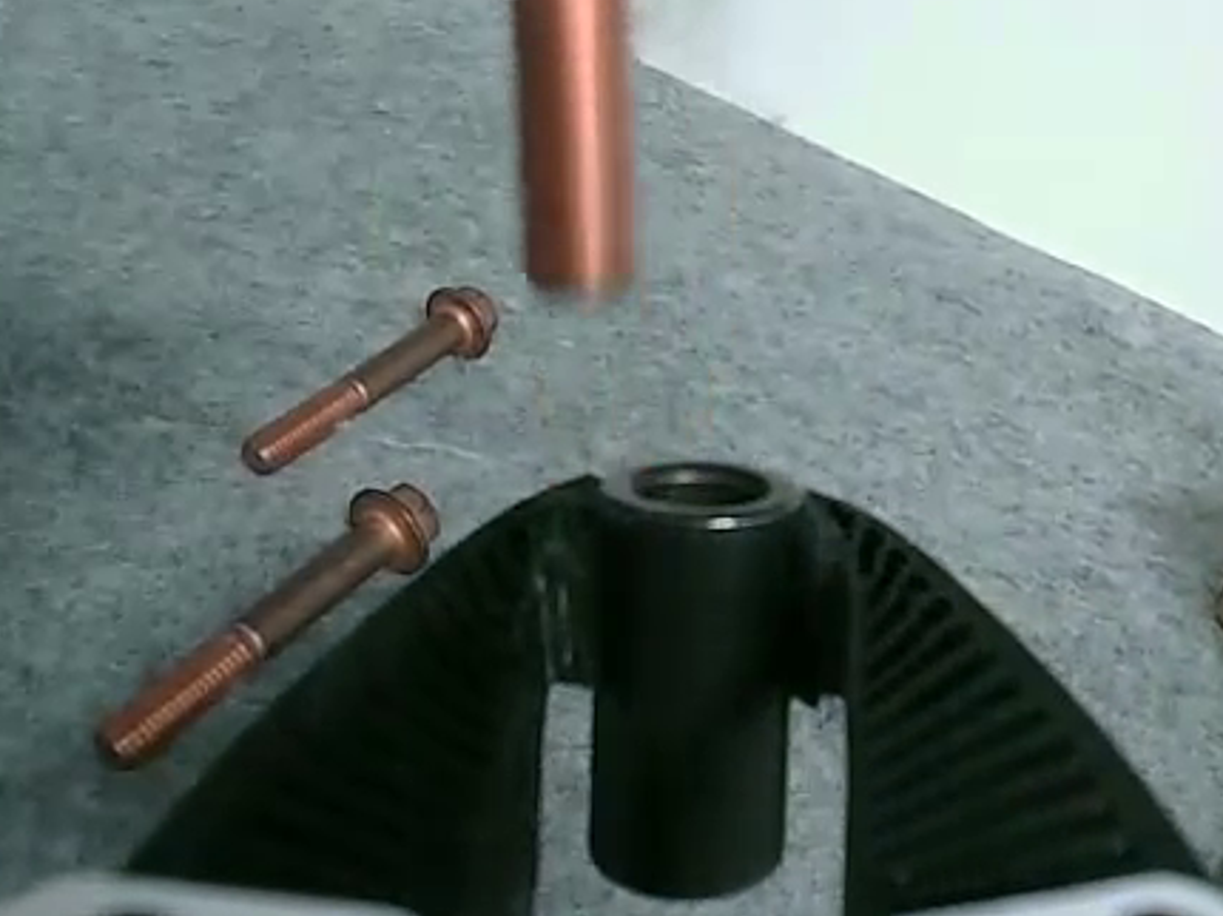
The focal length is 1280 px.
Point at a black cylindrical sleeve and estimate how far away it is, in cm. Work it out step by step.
Pixel: (689, 704)
Edges: (692, 898), (702, 465)
Apparent size = sqrt((702 - 692)^2 + (898 - 465)^2) = 433 px
Real size ≈ 3.9 cm
Distance from the camera = focal length * real size / apparent size = 1280 * 3.9 / 433 = 11.5 cm
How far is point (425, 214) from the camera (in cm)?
38.9
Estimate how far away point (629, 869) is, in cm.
11.7
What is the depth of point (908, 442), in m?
0.360
